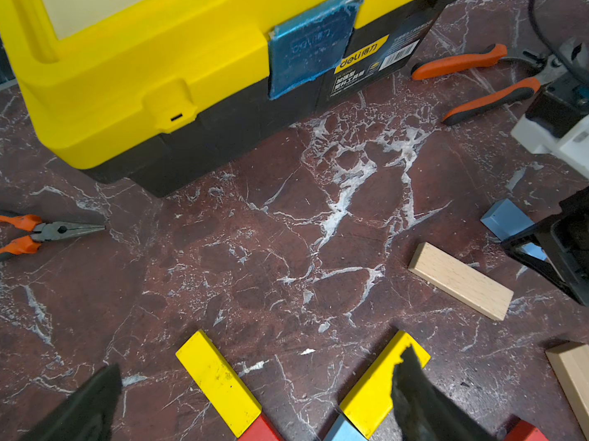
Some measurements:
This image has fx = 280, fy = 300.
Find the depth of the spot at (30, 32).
The camera is 128 mm from the spot at (30, 32).
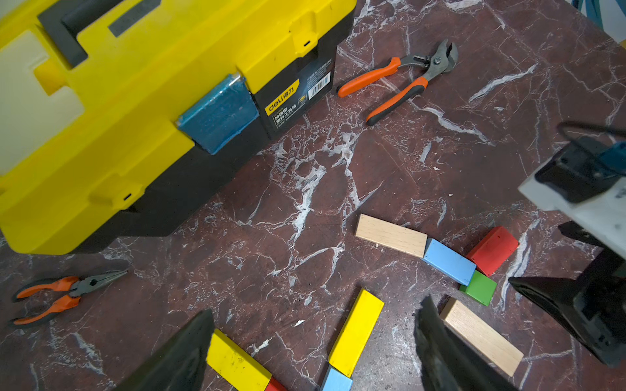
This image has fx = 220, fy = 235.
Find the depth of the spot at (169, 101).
The camera is 167 mm from the spot at (169, 101).
